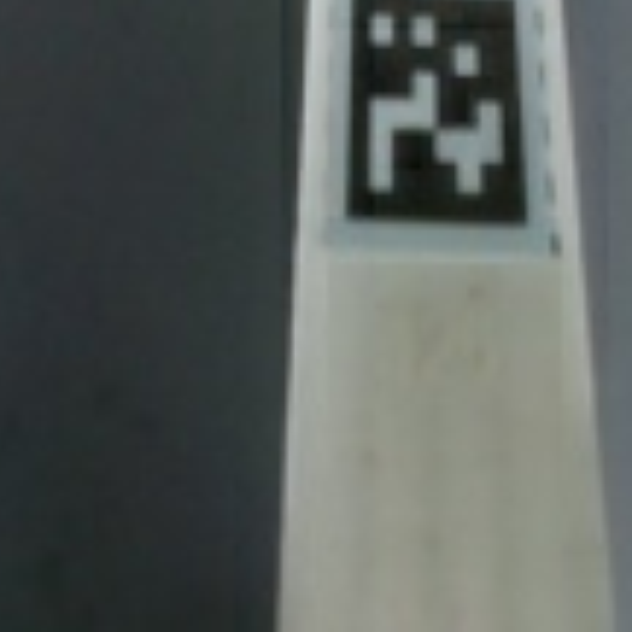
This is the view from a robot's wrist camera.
The camera is separated from the point at (149, 476) by 34.4 cm.
Of the point at (8, 307) and the point at (611, 564), the one nearer the lens is the point at (8, 307).
The range from the camera to the point at (73, 424) is 32.9 cm.
From the lens, the point at (207, 242) is about 29.0 cm away.
Depth-wise, the point at (26, 629) exceeds the point at (184, 242) by 10.1 cm.
